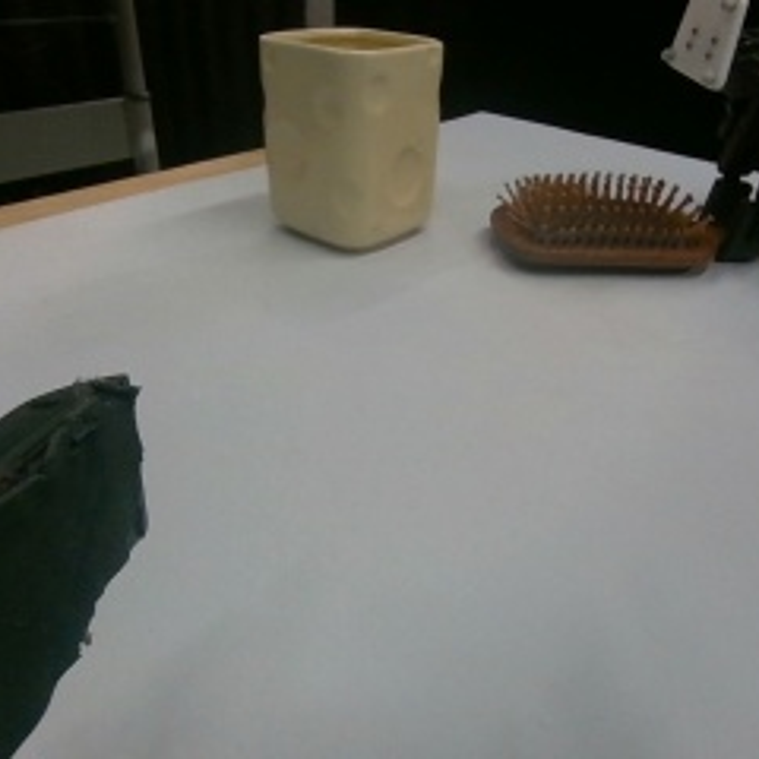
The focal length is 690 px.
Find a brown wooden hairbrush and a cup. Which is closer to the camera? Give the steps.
Brown wooden hairbrush: at (599, 219), depth ≈ 41.1 cm
Cup: at (352, 80), depth ≈ 34.6 cm
Depths: 34.6 < 41.1
Closer: cup
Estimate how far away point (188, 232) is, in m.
0.42
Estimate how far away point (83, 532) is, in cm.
7.7
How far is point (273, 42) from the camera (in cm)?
36.4
